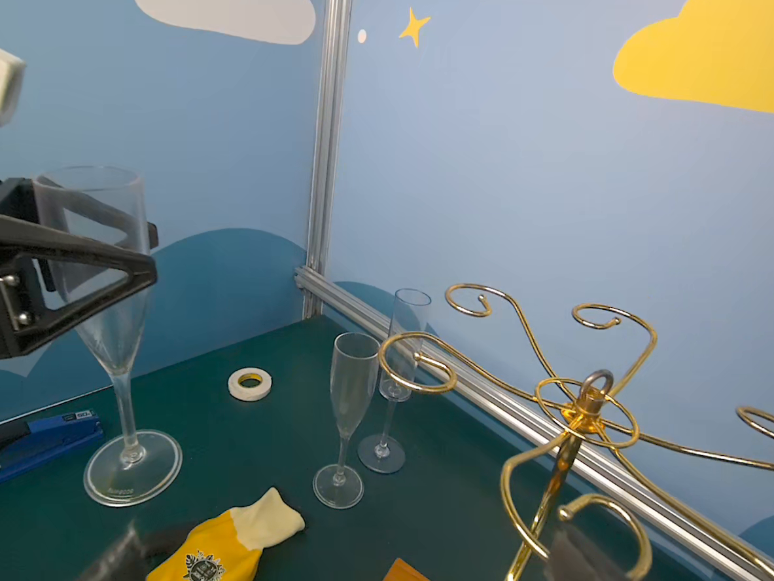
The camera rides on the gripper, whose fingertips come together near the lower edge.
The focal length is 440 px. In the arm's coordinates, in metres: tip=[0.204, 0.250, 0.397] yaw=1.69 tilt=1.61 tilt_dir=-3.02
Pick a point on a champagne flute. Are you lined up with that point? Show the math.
Champagne flute: pixel (353, 371)
Where the gripper would land if lowered straight down: below the image
Gap right in the image ≈ 0.036 m
Gap up in the image ≈ 0.361 m
Image right, in the arm's axes = (cos(yaw), sin(yaw)) = (cos(1.69), sin(1.69)) = (-0.119, 0.993)
Image up, in the arm's axes = (-sin(yaw), cos(yaw)) = (-0.993, -0.119)
Move = gap right * image right + gap up * image up = 0.036 * (-0.119, 0.993) + 0.361 * (-0.993, -0.119) = (-0.363, -0.007) m
New position = tip + move = (0.204, 0.250) + (-0.363, -0.007) = (-0.159, 0.243) m
Length of the move = sqrt((-0.363)^2 + (-0.007)^2) = 0.363 m
Lined up (within 0.02 m)? 0.363 >= 0.02, so no
